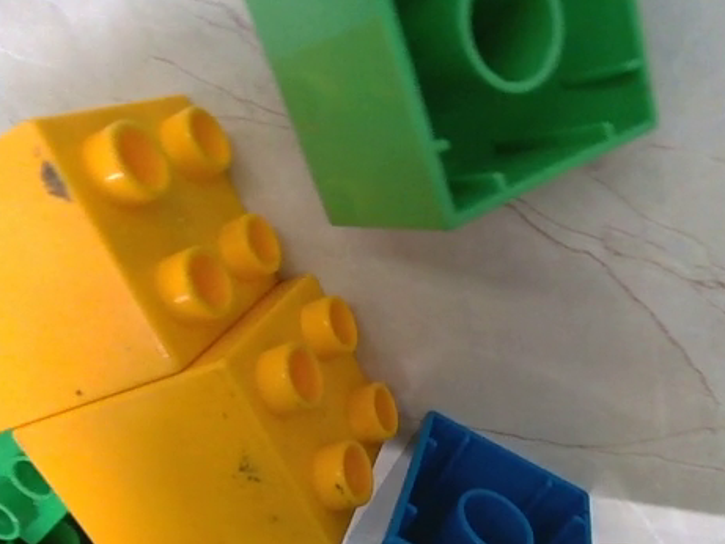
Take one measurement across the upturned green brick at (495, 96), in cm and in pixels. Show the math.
Real size ≈ 4.3 cm
Edges: (282, 96), (651, 96)
Size in the image = 651 - 282 = 369 px
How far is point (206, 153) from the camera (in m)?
0.086
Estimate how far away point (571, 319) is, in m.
0.094
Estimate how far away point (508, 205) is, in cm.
8.8
